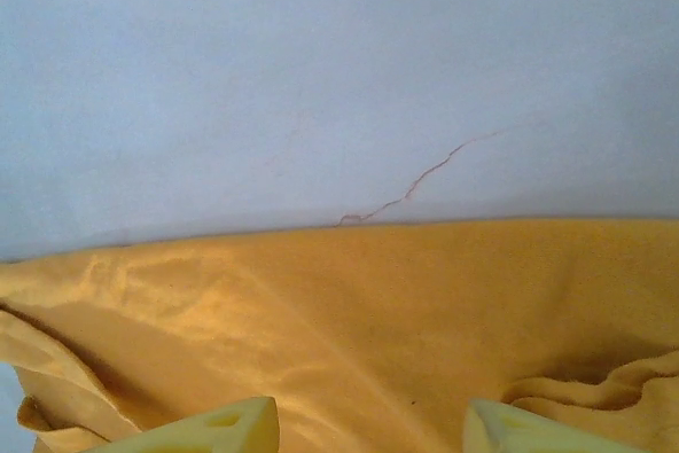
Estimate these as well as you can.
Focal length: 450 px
Q1. you're the gripper. is the cloth seen at (594, 326) less than 4 centimetres from your fingertips?
A1. No.

